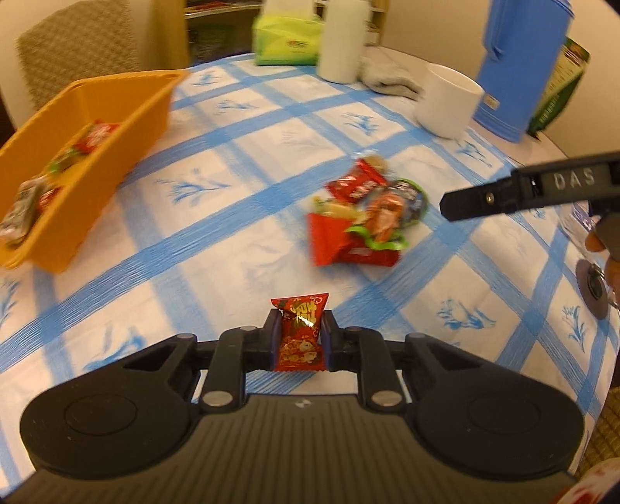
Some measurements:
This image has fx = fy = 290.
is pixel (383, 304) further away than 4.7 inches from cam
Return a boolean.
true
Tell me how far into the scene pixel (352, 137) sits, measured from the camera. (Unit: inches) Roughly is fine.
12
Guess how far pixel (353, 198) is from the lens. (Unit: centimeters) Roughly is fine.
24
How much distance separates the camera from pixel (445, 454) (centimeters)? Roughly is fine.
4
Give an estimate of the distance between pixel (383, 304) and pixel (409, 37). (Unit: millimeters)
1276
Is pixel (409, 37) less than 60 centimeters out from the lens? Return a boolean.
false
